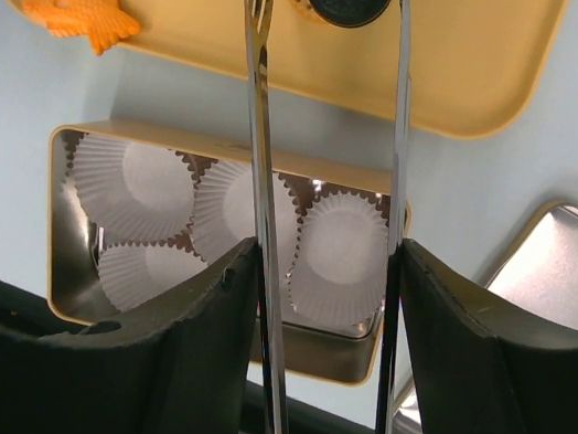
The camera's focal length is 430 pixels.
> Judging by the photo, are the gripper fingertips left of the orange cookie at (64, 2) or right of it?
Right
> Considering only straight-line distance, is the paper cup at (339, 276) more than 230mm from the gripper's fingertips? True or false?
False
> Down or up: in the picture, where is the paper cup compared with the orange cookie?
Down
